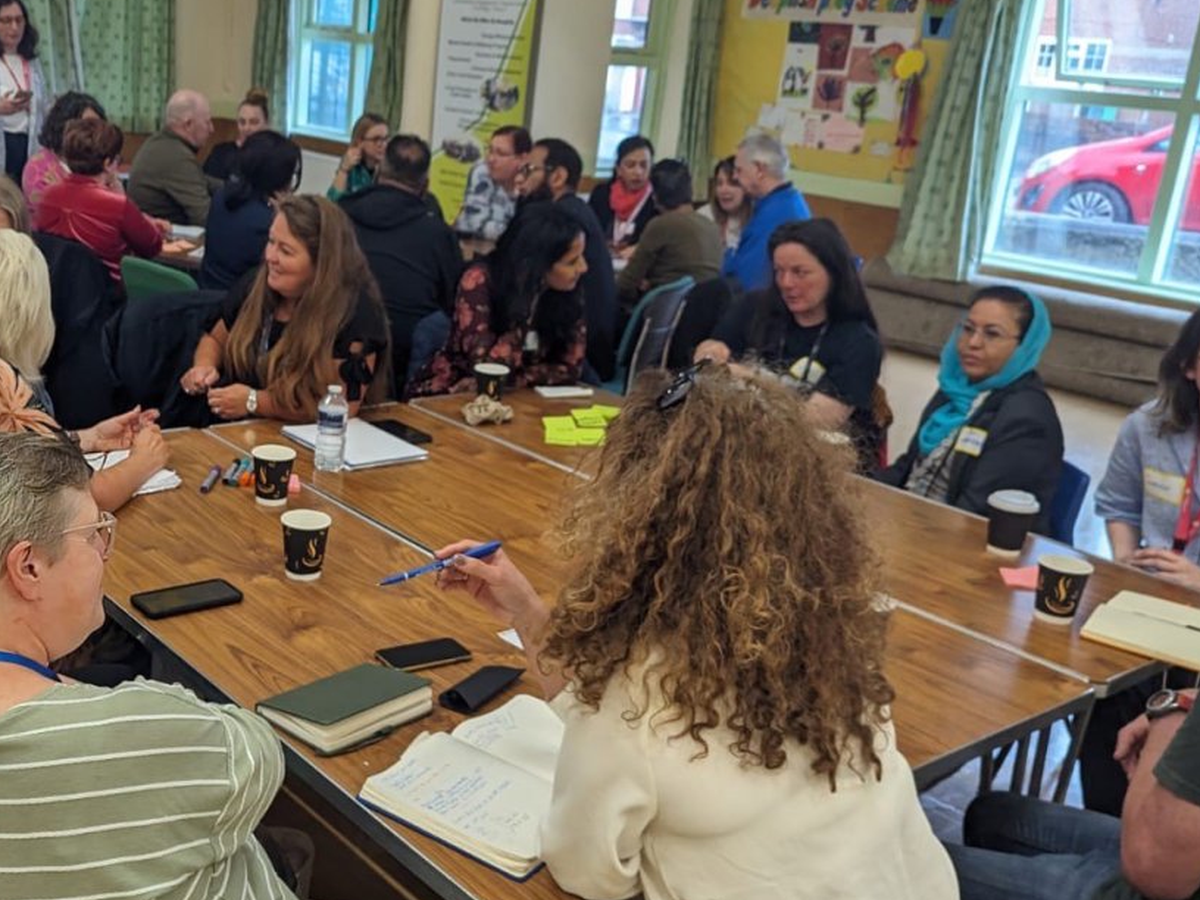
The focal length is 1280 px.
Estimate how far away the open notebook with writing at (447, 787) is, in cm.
163.7
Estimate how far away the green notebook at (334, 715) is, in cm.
176.5
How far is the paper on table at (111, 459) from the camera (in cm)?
265.4
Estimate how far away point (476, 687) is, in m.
1.883
